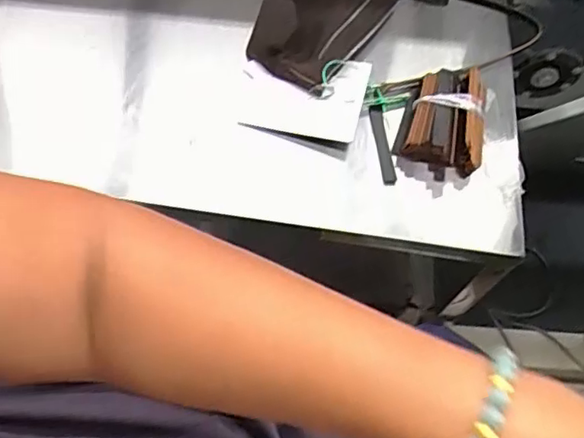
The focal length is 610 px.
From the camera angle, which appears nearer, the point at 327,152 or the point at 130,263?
the point at 130,263

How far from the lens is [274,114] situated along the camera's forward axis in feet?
2.431

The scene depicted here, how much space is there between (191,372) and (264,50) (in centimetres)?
55.7

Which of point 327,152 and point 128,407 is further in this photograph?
point 327,152

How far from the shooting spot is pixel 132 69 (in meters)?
0.779

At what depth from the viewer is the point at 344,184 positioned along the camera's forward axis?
70.9cm

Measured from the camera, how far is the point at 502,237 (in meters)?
0.752

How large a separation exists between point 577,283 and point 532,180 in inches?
9.10

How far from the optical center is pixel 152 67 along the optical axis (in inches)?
30.66

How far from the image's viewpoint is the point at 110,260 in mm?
253

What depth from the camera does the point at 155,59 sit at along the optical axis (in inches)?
30.71

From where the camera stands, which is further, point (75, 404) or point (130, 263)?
point (75, 404)

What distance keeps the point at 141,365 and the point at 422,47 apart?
2.209 feet

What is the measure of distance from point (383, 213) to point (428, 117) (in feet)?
0.411

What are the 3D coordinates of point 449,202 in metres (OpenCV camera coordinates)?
(0.186, -0.020, 0.729)

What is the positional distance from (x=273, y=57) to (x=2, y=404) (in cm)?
48.9

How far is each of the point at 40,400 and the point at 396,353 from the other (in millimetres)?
263

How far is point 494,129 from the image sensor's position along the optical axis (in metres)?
0.752

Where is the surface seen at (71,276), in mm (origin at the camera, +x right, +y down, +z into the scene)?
(-88, 23, 241)

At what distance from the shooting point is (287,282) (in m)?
0.269

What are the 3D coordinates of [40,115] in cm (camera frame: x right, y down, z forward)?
(-34.5, -14.2, 82.0)

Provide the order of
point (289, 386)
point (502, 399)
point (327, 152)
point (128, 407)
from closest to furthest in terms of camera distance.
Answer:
point (502, 399) → point (289, 386) → point (128, 407) → point (327, 152)

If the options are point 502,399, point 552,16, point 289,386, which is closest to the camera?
point 502,399
